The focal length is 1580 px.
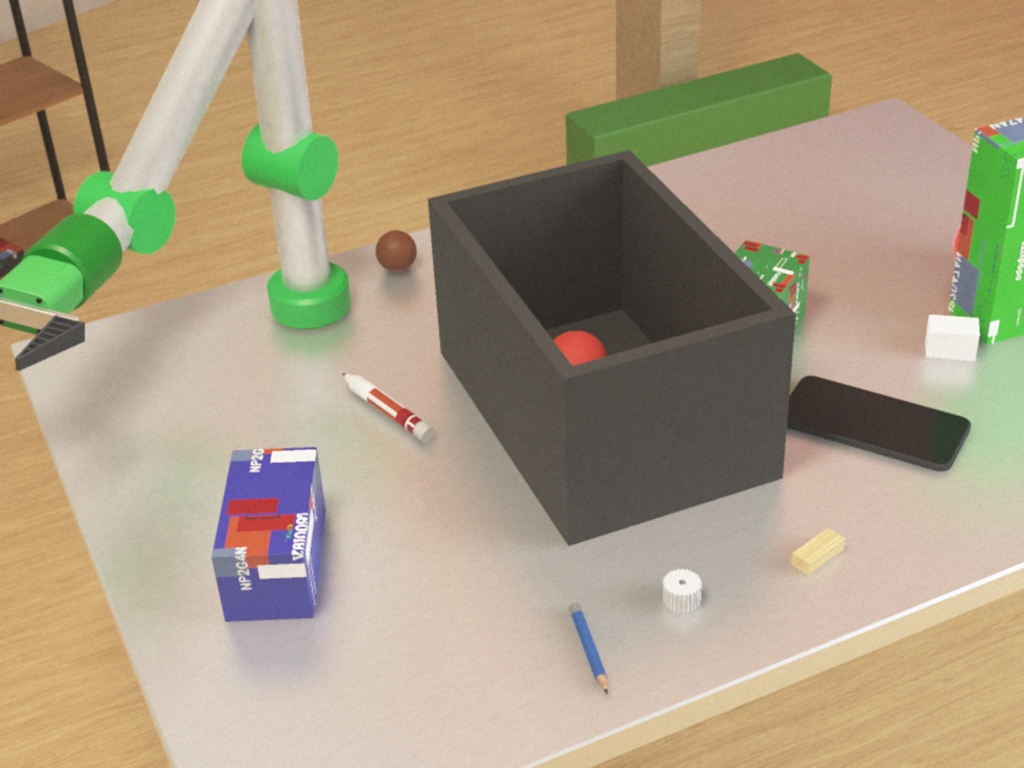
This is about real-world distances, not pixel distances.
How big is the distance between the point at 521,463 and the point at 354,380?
0.199 metres

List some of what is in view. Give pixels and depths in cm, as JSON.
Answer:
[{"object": "pencil", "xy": [589, 645], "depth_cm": 119.1}, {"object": "box", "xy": [270, 535], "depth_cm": 121.2}]

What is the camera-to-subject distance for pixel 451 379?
1482mm

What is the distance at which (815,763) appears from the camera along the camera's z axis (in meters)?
1.978

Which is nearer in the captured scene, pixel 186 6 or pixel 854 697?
pixel 854 697

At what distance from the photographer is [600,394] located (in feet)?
3.979

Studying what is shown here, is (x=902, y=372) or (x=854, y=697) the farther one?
(x=854, y=697)

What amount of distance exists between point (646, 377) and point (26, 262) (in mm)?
520

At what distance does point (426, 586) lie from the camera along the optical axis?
1261 mm

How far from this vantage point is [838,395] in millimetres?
1424

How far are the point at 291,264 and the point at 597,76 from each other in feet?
6.996

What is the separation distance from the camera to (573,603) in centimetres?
122.6

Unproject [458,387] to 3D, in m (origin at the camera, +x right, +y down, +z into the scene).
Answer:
(-0.050, 0.003, 1.471)

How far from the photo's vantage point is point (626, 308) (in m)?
1.548

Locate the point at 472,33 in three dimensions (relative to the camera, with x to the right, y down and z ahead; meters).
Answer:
(-0.094, -0.832, 3.755)

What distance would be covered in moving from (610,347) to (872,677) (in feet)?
2.669

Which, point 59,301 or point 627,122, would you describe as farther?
point 627,122

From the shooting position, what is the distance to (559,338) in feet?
4.668
